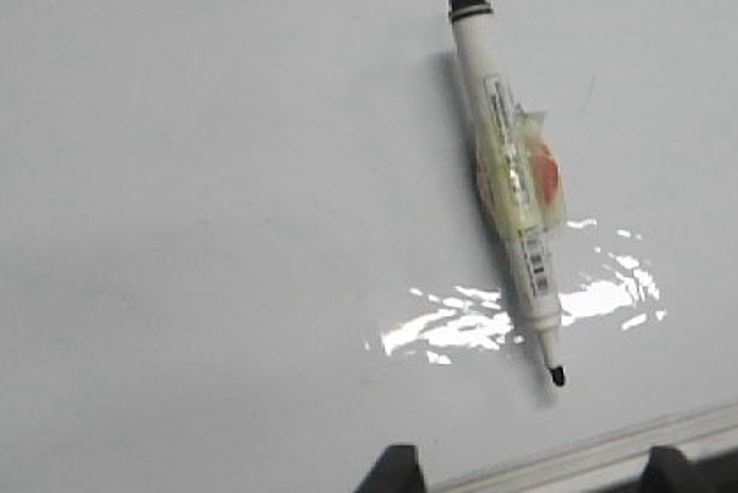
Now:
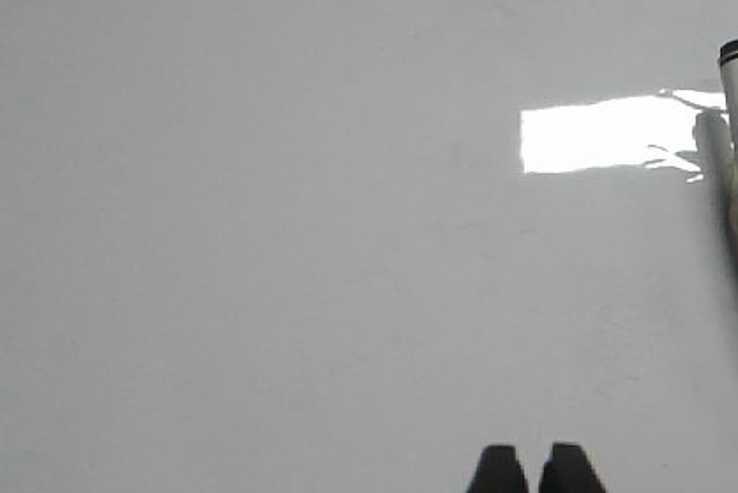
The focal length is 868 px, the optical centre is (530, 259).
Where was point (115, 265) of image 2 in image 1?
out of view
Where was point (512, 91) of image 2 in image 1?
[226, 59]
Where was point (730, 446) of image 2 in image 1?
[492, 412]
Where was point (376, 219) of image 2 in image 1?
[94, 236]
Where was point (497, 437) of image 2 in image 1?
[267, 446]
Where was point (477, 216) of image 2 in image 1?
[210, 216]
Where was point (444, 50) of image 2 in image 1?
[134, 14]
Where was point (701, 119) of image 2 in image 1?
[441, 72]
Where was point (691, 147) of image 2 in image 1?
[433, 107]
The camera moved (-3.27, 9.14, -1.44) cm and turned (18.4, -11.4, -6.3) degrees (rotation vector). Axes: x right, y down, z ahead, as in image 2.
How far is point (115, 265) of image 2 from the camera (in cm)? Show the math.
In image 1: out of view, so can't triangulate
Estimated depth ≈ 31.1 cm
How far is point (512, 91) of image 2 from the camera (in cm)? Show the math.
In image 1: (226, 59)
Lens distortion: small
Without the rotation = (226, 59) rotated by (-18.4, 11.4, 6.3) degrees = (423, 324)
Shift in y = 324 − 91 = 233 px
Pixels from centre = 324 − 259 = 65 px
Depth = (focal length × move down − pixels from centre × move ahead) ÷ shift = (868 × 9.14 − 65 × (-1.44)) ÷ 233 = (7933.52 − (-93.6)) ÷ 233 = 8027.12 ÷ 233 = 34.5 cm
